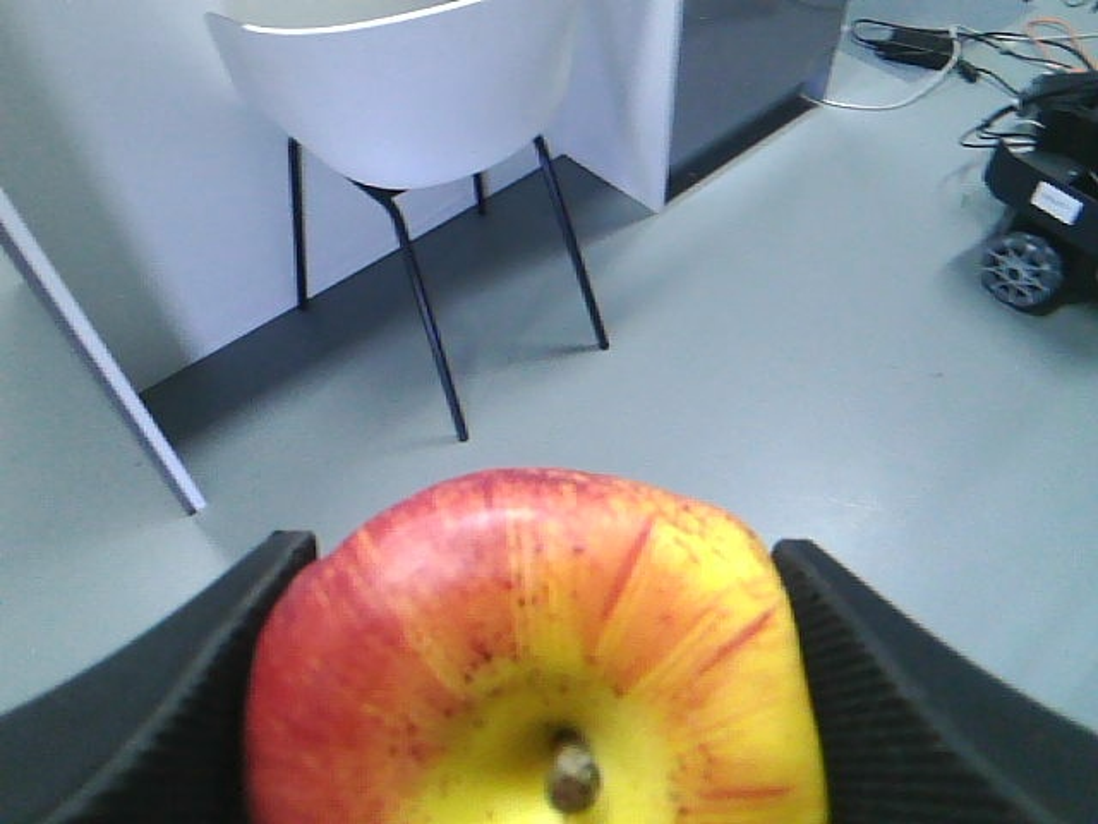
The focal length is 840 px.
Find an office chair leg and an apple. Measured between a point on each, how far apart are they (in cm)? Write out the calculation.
Office chair leg: at (561, 218), depth ≈ 150.6 cm
Apple: at (536, 644), depth ≈ 9.3 cm
Offset across the image ≈ 32.3 cm
Depth offset = 150.6 - 9.3 = 141.3 cm
Total distance = √(offset across the image² + depth offset²) = √(32.3² + 141.3²) = 144.9 cm
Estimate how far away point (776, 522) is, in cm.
141.4
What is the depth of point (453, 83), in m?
1.09
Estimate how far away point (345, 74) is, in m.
1.04
